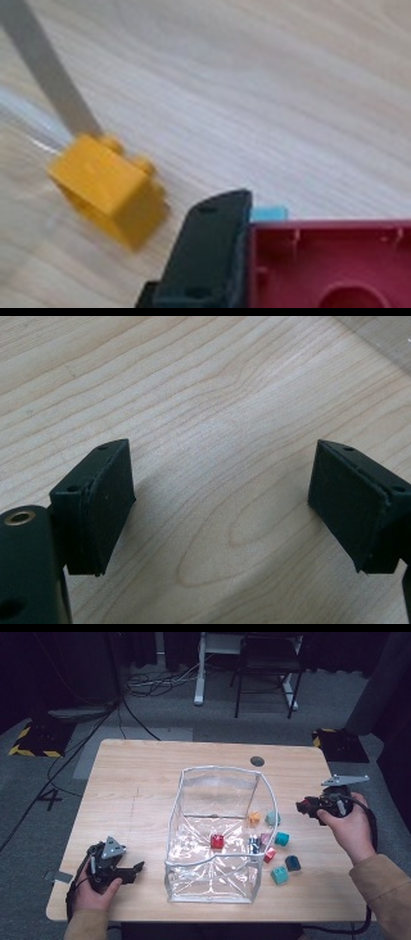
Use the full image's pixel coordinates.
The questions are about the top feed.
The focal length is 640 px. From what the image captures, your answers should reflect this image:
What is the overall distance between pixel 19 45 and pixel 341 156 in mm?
121

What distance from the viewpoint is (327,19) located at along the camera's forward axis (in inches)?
11.15

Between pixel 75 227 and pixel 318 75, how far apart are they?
0.380 ft

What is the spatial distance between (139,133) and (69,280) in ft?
0.216

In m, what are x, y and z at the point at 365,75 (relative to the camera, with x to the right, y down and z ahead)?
(0.068, -0.033, 0.264)

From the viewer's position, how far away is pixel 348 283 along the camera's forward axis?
0.089m

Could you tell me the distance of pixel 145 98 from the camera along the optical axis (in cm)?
27.6

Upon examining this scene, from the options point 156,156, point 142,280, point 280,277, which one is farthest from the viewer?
point 156,156

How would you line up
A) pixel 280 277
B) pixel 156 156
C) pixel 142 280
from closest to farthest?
pixel 280 277
pixel 142 280
pixel 156 156

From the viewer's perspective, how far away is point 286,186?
242 millimetres

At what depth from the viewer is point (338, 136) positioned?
0.821ft

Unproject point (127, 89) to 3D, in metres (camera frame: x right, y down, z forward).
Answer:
(-0.032, -0.027, 0.280)

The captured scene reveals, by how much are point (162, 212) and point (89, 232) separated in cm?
2.9

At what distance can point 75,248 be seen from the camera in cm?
24.4

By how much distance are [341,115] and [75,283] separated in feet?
0.397

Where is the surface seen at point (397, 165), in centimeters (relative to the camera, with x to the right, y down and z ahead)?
(7.4, 0.4, 23.8)

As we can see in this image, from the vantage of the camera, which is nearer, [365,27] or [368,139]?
[368,139]

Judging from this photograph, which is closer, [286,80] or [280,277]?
[280,277]

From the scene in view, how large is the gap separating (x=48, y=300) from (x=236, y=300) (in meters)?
0.170

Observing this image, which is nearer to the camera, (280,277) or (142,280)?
(280,277)

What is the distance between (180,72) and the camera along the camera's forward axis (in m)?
0.280

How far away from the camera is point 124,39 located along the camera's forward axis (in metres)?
0.296

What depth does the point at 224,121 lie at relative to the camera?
263mm
